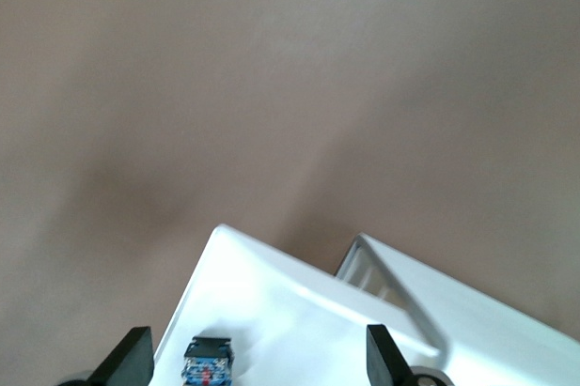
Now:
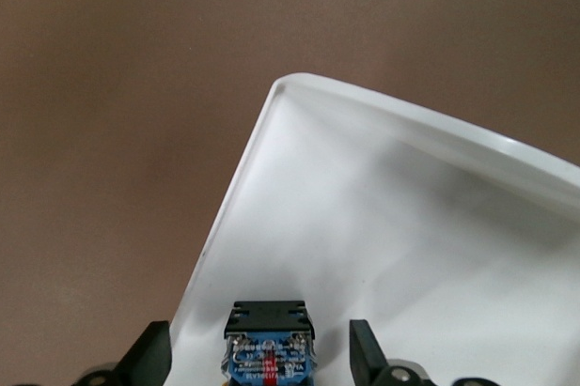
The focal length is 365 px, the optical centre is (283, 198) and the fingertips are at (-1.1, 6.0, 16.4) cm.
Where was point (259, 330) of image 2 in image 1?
[201, 357]
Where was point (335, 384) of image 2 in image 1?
[248, 384]
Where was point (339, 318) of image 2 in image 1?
[250, 349]
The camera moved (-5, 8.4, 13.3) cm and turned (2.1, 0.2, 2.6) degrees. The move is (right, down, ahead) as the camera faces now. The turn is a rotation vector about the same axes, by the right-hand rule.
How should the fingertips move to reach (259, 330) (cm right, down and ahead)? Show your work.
Match in image 1: (201, 357)
Lens distortion: small
Corrected for the turn = (201, 357) rotated by (-2.1, -0.2, -2.6) degrees = (206, 377)
Shift in x = 206 - 259 = -53 px
Pixels from centre = 206 - 283 = -77 px
Depth = (focal length × move right - pixels from centre × move ahead) / shift = (365 × (-5) - (-77) × 13.3) / (-53) = (-1825 - (-1024.1)) / (-53) = -800.9 / (-53) = 15.1 cm
Right of the camera = (x - centre x) × depth / focal length = (259 - 283) × 15.1 / 365 = -1.0 cm
Down from the camera = (y - centre y) × depth / focal length = (330 - 198) × 15.1 / 365 = 5.5 cm
From the fingertips = (right, down, depth) - fingertips = (-1.0, 5.5, 15.1) - (-1.1, 6.0, 16.4) = (0.1, -0.5, -1.3) cm
Between the fingers? yes
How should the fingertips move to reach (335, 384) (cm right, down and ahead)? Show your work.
Match in image 1: (248, 384)
Lens distortion: small
Corrected for the turn = (248, 384) rotated by (-2.1, -0.2, -2.6) degrees = (255, 403)
Shift in x = 255 - 335 = -80 px
Pixels from centre = 255 - 283 = -28 px
Depth = (focal length × move right - pixels from centre × move ahead) / shift = (365 × (-5) - (-28) × 13.3) / (-80) = (-1825 - (-372.4)) / (-80) = -1452.6 / (-80) = 18.2 cm
Right of the camera = (x - centre x) × depth / focal length = (335 - 283) × 18.2 / 365 = 2.6 cm
Down from the camera = (y - centre y) × depth / focal length = (384 - 198) × 18.2 / 365 = 9.3 cm
From the fingertips = (right, down, depth) - fingertips = (2.6, 9.3, 18.2) - (-1.1, 6.0, 16.4) = (3.7, 3.3, 1.8) cm
Between the fingers? no
